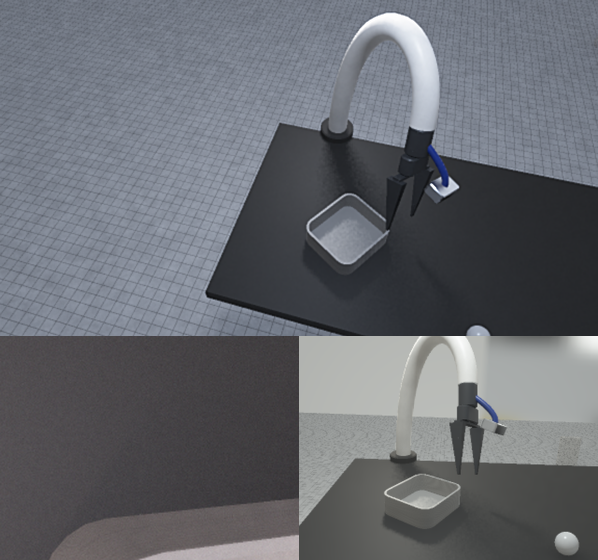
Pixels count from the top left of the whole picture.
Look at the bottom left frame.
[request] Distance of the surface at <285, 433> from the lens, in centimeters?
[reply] It's about 22.3 cm away.
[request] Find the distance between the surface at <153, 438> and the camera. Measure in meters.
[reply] About 0.200 m.
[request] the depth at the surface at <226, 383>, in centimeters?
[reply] That's 21.0 cm.
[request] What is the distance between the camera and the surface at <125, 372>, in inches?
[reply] It's about 7.6 in away.
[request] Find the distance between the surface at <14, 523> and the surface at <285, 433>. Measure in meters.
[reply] roughly 0.113 m
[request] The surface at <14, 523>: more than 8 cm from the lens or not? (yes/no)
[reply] yes
